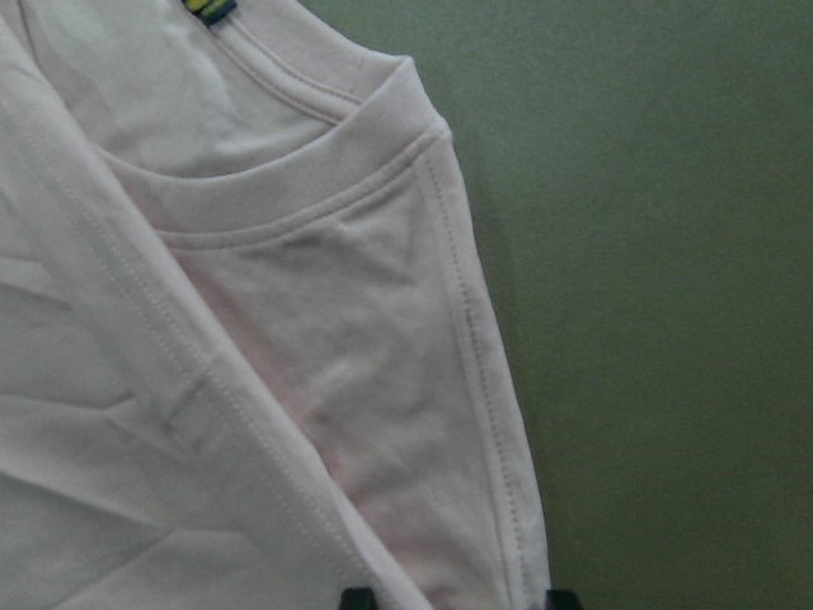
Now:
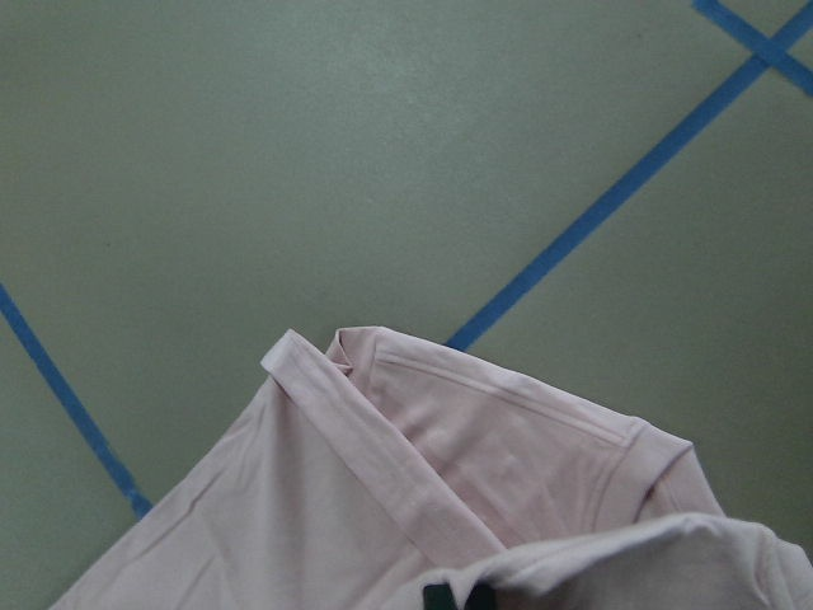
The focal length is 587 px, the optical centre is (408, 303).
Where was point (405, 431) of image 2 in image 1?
out of view
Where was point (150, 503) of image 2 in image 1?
out of view
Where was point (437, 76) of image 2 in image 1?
out of view
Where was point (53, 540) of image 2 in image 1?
out of view
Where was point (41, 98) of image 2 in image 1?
out of view
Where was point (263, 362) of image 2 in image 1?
out of view
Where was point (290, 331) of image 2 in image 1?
out of view
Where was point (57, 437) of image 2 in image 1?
out of view
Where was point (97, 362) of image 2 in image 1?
out of view
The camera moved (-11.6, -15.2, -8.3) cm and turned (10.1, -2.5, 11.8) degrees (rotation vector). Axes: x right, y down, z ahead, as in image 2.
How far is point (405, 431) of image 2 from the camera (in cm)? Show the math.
Same point in image 1: out of view, so can't triangulate
Estimated depth ≈ 28.8 cm
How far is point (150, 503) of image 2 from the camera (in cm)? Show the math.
Same point in image 1: out of view, so can't triangulate
Estimated depth ≈ 31.3 cm
